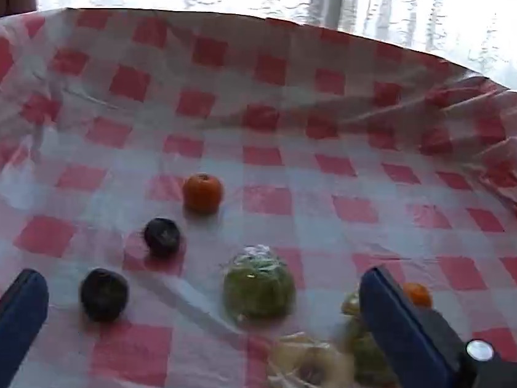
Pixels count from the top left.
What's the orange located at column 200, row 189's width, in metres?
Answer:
0.043 metres
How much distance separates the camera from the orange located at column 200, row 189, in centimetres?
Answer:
40.1 centimetres
